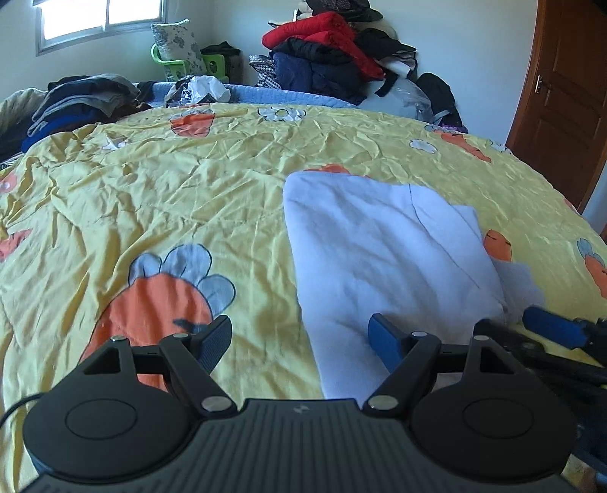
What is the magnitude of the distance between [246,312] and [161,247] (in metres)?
0.103

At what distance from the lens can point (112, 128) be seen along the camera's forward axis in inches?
17.39

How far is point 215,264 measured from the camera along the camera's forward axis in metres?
0.220

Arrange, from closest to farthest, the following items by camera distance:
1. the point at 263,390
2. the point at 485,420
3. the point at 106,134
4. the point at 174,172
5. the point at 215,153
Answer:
1. the point at 485,420
2. the point at 263,390
3. the point at 174,172
4. the point at 215,153
5. the point at 106,134

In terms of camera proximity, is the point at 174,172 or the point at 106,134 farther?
the point at 106,134

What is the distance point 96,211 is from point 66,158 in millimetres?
236

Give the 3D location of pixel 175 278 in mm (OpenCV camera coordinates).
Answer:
(-97, 21, 205)

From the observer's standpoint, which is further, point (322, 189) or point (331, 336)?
point (322, 189)

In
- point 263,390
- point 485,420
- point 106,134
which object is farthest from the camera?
point 106,134

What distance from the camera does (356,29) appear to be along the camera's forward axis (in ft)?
4.044

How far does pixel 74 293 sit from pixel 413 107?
1.659 metres

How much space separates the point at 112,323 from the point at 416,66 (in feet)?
7.044

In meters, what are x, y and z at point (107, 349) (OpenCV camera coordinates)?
(-0.065, 0.033, 0.075)

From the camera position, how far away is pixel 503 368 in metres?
0.066

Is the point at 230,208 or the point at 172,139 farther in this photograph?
the point at 172,139

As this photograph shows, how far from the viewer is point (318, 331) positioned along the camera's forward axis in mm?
160

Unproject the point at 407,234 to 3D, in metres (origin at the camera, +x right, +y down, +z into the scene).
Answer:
(0.091, -0.014, 0.228)

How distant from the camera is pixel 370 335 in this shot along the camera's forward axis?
13.7cm

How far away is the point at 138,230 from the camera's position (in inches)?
9.38

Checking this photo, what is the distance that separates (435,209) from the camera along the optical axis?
9.45 inches

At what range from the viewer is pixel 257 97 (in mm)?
693

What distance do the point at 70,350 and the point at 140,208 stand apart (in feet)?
0.557

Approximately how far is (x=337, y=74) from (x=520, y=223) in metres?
1.247
